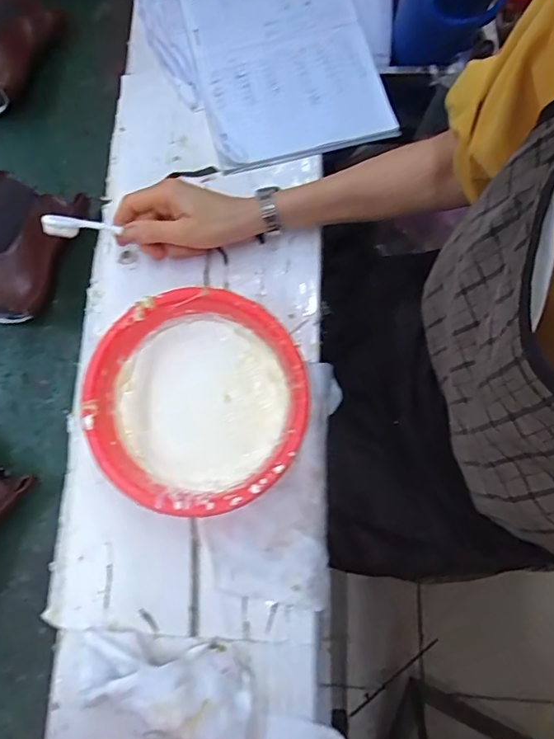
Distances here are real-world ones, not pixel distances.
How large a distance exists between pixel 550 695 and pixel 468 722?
0.174 m

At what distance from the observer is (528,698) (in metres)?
1.130

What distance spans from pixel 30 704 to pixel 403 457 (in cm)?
43.7

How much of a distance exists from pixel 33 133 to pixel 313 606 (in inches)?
24.32

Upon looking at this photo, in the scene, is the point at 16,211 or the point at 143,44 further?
the point at 143,44

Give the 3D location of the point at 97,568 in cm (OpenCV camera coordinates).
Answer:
(-16.8, 18.3, 46.9)

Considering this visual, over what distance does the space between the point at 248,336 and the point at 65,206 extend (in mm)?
262

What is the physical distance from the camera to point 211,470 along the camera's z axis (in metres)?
0.459

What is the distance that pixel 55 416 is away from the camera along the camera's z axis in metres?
0.525

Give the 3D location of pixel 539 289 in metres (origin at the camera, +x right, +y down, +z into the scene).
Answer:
(0.118, -0.037, 0.233)

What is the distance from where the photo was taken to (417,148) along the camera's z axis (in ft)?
1.530

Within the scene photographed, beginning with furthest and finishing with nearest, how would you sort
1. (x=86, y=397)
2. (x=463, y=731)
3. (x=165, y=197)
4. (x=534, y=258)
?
(x=463, y=731) → (x=165, y=197) → (x=86, y=397) → (x=534, y=258)

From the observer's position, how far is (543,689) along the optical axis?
1123 millimetres

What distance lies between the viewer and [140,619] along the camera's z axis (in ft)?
1.513

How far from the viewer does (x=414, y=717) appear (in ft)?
3.737

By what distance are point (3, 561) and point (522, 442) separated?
48.6 centimetres

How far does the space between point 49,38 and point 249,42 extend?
261 millimetres

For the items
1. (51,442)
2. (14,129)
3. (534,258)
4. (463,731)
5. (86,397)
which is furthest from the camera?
(463,731)

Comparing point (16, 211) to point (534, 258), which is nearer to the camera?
point (534, 258)

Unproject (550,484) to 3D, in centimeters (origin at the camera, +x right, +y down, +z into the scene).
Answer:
(13.8, 5.7, 27.0)

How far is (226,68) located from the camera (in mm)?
566

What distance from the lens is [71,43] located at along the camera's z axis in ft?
1.979
